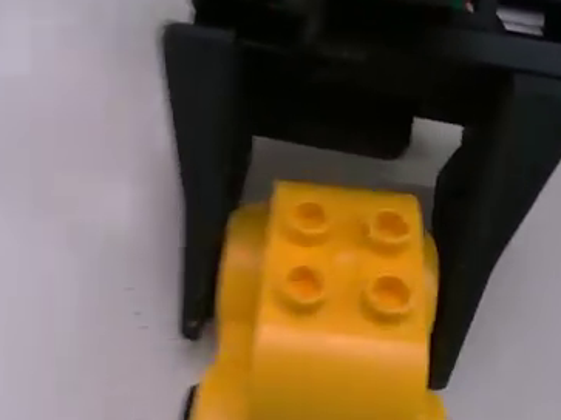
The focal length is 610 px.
[request] Taking 30cm as the threshold, is pixel <31, 243> beyond it from the camera?
[reply] no
[request] Depth reading at pixel <404, 84>, in cm? Reply in plain English.
[reply] Depth: 15.1cm.
[request] what is distance of pixel <47, 42> to the camera
Give it in cm. Reply in plain English.
[reply] Maybe 25.6cm.
[request] Give me the depth of pixel <172, 155>. Give it in cm. Reply in plain English.
[reply] The depth is 21.9cm.
[request] How far apart are pixel <47, 42> and pixel <479, 267> in real space, point to point, in cm? Reply in plain English.
[reply] ~20.2cm
